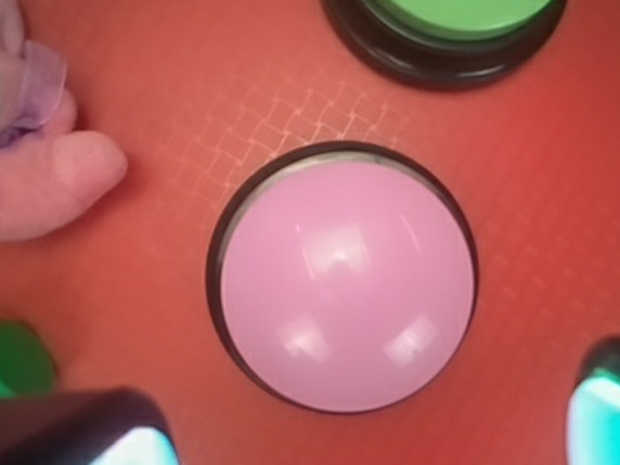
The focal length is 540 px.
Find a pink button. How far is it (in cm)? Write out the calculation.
Pixel: (344, 275)
Edge pixels: (254, 373), (436, 190)
Span in pixels = √((436 - 254)² + (373 - 190)²) = 258 px
Real span ≈ 7.3 cm
Depth = focal length × real span / span in pixels = 540 × 7.3 / 258 = 15.3 cm
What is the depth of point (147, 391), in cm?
17.9
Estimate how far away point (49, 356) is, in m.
0.174
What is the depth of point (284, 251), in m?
0.150
